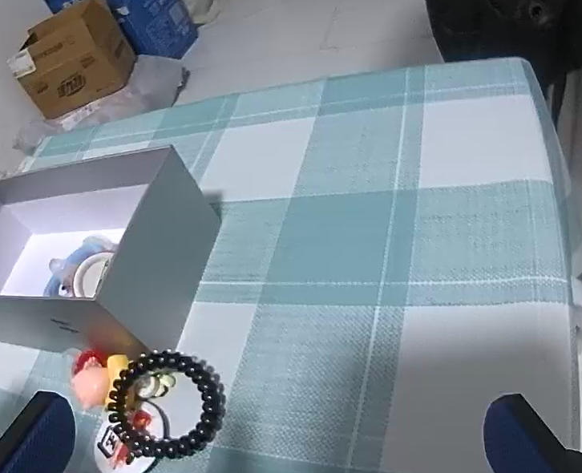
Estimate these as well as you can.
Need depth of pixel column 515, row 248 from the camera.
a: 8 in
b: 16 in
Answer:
a
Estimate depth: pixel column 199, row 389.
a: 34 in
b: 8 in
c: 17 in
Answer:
b
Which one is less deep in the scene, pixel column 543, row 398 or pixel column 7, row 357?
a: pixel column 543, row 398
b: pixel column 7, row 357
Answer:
a
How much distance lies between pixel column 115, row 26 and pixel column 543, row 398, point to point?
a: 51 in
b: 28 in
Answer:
a
